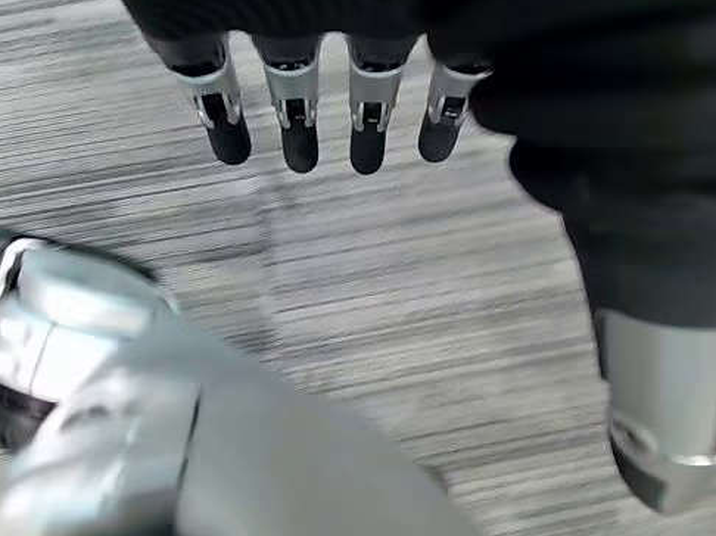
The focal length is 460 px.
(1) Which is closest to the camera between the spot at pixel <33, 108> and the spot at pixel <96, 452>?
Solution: the spot at pixel <96, 452>
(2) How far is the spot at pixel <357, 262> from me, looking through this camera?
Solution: 583 mm
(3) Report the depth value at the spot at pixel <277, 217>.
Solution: 579 mm
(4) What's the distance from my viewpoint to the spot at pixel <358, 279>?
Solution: 584 mm
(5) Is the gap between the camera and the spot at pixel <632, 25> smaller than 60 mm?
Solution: yes
